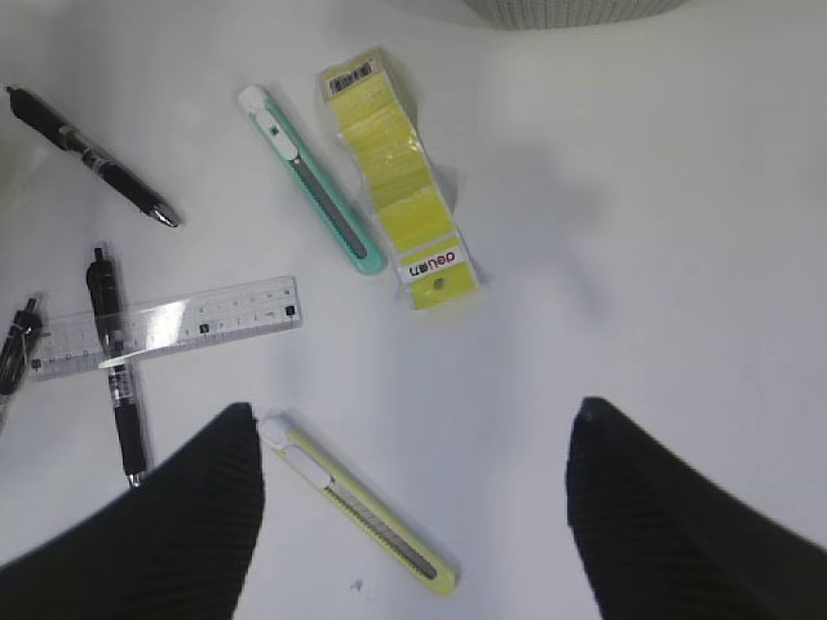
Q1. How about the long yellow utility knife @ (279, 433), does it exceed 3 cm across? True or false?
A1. false

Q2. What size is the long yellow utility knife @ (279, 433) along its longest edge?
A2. roughly 13.1 cm

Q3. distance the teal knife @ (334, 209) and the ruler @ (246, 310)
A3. roughly 7.7 cm

